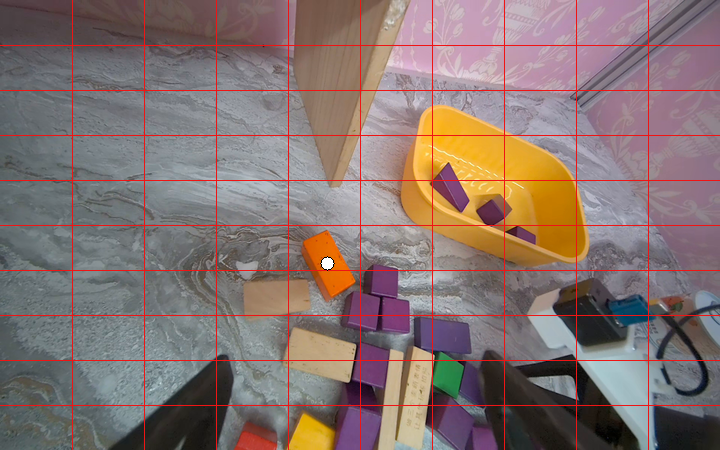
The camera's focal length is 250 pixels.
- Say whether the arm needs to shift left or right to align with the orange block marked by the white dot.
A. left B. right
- A
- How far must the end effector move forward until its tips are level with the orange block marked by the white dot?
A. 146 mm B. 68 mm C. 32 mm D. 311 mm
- A
